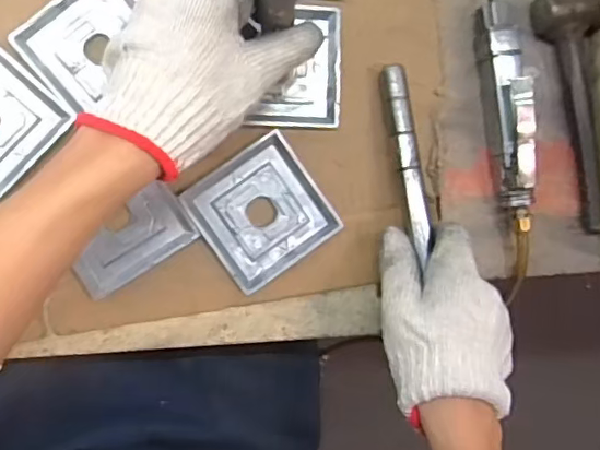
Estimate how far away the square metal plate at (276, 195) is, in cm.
46.3
